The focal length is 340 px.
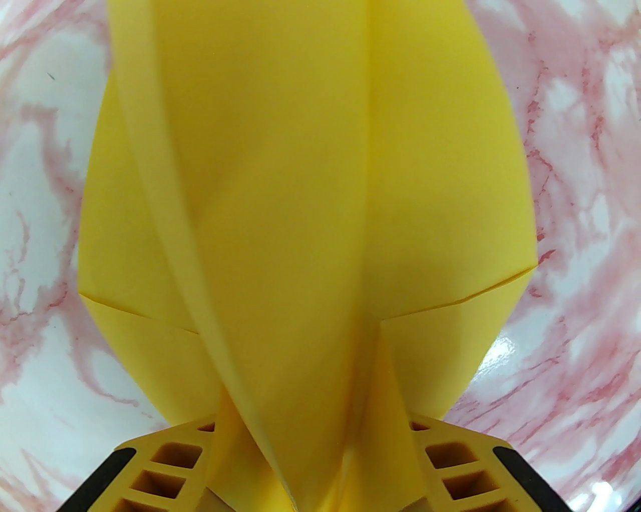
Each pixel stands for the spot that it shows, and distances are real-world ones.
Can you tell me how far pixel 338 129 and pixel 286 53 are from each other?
2.2 centimetres

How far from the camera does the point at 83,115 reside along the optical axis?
3.15 inches

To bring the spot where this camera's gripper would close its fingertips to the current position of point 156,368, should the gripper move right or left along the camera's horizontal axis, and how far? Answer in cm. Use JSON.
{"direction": "left", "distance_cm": 4.1}

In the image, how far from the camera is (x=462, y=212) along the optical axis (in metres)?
0.08

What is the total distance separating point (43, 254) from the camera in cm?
8.7

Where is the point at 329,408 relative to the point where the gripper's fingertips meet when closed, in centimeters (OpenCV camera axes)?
(1.0, -0.6, -0.9)

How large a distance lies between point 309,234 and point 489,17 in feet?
0.29

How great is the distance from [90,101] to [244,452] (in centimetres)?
11.3

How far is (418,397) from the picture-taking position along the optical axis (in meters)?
0.09

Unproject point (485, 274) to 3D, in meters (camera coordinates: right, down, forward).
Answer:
(0.047, 0.005, 0.082)

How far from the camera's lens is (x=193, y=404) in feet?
0.30

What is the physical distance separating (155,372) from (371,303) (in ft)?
0.22

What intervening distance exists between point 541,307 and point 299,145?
0.09m

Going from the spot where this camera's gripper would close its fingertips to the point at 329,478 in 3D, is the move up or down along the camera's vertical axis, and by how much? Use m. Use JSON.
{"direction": "down", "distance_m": 0.024}

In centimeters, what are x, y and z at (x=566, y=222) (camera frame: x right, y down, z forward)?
(7.9, -1.1, 8.1)

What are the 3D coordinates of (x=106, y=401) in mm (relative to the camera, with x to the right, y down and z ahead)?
(-72, 51, 94)

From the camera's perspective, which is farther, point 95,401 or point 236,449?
point 95,401

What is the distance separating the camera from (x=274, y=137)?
0.221ft

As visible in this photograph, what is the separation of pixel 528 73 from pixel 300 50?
7.0 centimetres

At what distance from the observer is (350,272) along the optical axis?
0.08 metres

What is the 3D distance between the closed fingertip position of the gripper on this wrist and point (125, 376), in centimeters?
5.5

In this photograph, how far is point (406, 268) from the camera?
0.08 m

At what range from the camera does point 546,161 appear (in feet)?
0.26
